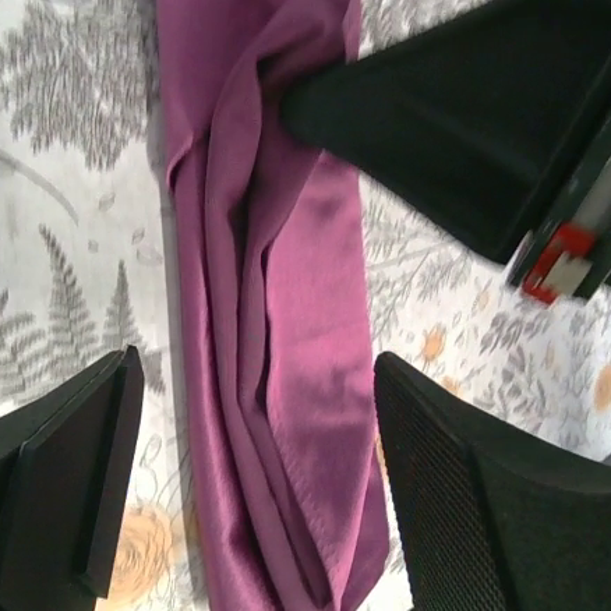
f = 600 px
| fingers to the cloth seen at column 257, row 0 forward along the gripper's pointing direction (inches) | 4.5 |
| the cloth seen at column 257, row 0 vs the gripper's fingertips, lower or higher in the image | higher |
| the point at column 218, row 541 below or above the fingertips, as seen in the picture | below |
